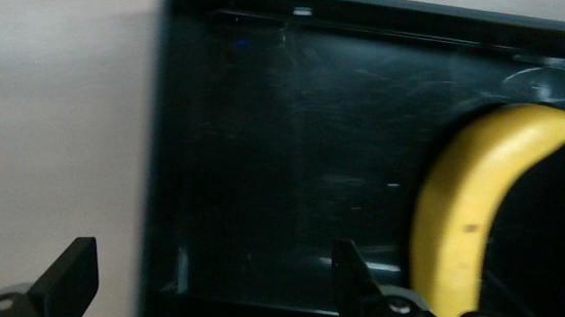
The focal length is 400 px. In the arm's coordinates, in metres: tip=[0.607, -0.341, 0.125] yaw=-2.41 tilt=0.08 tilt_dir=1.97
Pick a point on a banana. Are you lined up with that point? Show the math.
Banana: pixel (467, 183)
Going straight down, the gripper lands at: (230, 166)
Gap right in the picture: about 0.152 m
Gap up in the picture: about 0.000 m
Picture right, in the arm's axes = (cos(yaw), sin(yaw)) = (cos(-2.41), sin(-2.41)) = (-0.744, -0.668)
Picture up, in the arm's axes = (-sin(yaw), cos(yaw)) = (0.668, -0.744)
Move = gap right * picture right + gap up * picture up = 0.152 * (-0.744, -0.668) + 0.000 * (0.668, -0.744) = (-0.113, -0.102) m
Goal = tip + move = (0.607, -0.341) + (-0.113, -0.102) = (0.494, -0.443) m
Distance to move = sqrt((-0.113)^2 + (-0.102)^2) = 0.152 m
Lined up (within 0.02 m)? 0.152 >= 0.02, so no
